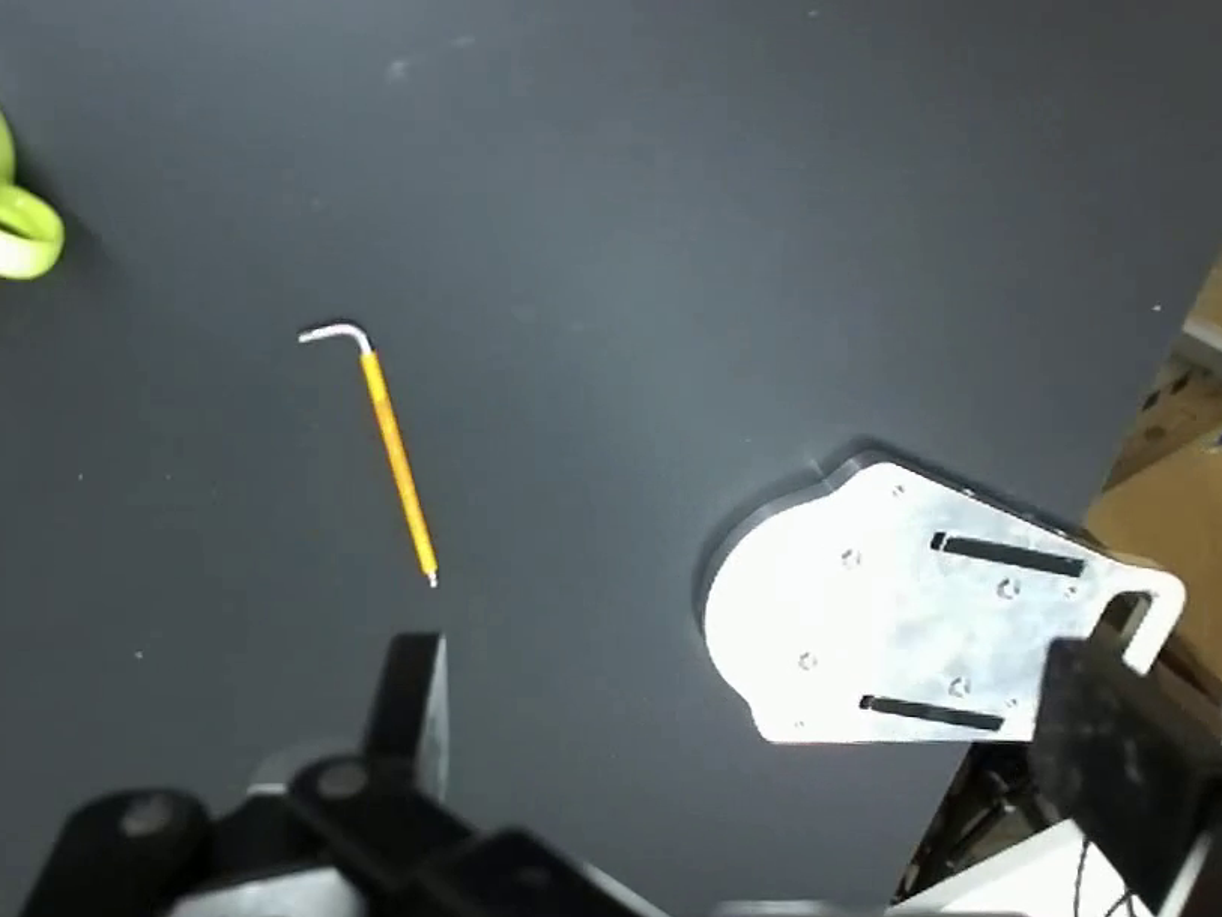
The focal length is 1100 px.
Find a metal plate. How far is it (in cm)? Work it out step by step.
Pixel: (892, 599)
Edge pixels: (705, 599), (1183, 599)
Apparent size = 1183 - 705 = 478 px
Real size ≈ 29.3 cm
Distance from the camera = focal length * real size / apparent size = 1100 * 29.3 / 478 = 67.4 cm
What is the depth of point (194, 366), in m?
0.568
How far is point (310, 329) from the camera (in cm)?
56.5
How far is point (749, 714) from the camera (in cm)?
70.7
